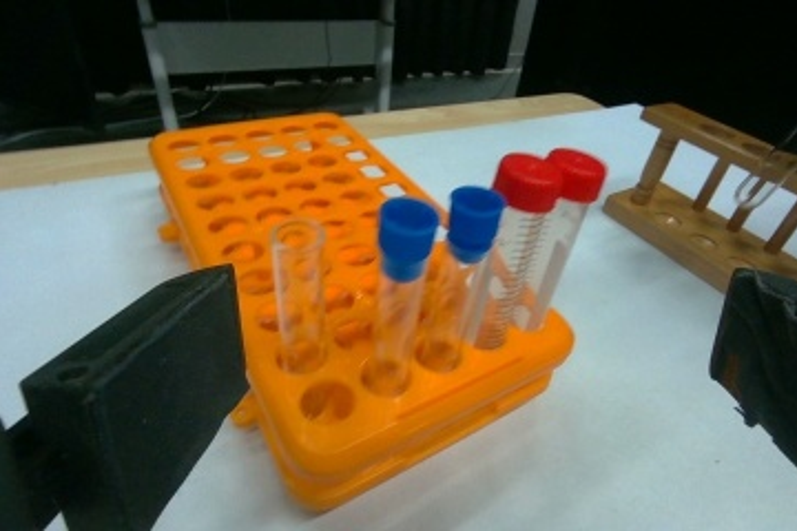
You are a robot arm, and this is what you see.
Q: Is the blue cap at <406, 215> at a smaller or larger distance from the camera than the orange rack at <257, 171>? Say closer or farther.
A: closer
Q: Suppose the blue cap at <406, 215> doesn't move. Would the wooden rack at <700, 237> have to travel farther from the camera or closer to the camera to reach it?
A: closer
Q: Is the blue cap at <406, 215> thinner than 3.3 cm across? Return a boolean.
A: true
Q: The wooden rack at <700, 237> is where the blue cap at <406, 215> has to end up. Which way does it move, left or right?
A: right
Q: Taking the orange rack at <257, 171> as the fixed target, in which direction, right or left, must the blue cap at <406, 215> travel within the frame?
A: left
